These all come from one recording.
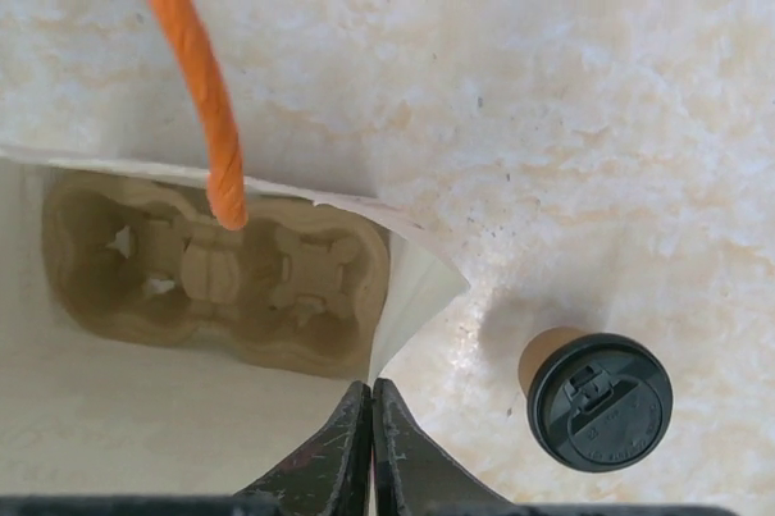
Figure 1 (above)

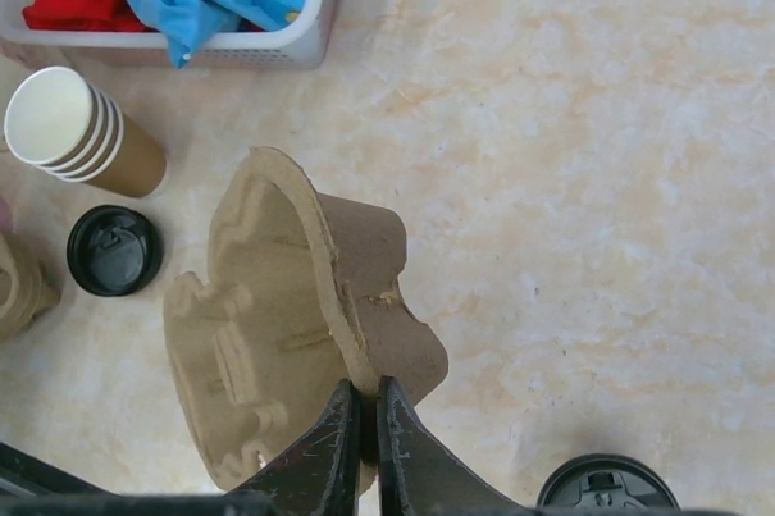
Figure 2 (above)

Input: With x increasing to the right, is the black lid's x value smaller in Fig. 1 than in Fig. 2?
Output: No
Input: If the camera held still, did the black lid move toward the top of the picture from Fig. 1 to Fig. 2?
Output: Yes
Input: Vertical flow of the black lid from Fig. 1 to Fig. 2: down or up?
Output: Up
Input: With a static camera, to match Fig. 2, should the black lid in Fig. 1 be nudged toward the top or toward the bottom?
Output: Toward the top
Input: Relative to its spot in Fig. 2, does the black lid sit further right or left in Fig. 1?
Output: Right
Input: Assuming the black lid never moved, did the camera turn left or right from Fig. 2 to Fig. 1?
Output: Left
